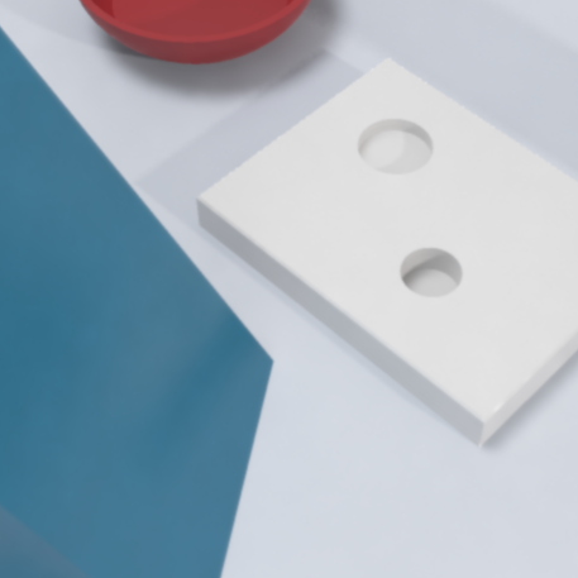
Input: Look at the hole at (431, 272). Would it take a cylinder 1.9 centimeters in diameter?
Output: nope
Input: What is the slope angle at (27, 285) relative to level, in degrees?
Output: 64°
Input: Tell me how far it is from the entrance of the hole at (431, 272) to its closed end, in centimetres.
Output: 0.7 centimeters
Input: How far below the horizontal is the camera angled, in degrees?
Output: 53°
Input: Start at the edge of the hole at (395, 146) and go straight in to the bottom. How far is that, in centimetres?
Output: 0.4 centimeters
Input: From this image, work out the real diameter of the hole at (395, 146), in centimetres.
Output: 1.6 centimeters
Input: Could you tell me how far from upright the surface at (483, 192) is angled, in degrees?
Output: 90°
